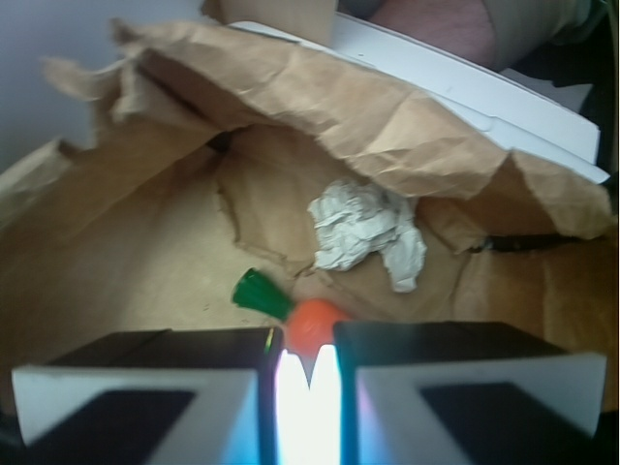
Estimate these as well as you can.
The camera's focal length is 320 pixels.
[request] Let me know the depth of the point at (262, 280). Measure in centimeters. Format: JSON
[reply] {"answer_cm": 16.5}
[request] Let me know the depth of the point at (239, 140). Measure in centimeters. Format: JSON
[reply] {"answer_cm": 17.6}
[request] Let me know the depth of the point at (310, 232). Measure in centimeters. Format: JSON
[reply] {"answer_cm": 18.0}
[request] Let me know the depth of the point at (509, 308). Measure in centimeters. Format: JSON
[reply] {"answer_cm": 14.5}
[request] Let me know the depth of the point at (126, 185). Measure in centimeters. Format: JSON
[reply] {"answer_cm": 12.8}
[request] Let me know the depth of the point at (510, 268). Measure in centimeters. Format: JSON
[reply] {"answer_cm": 14.5}
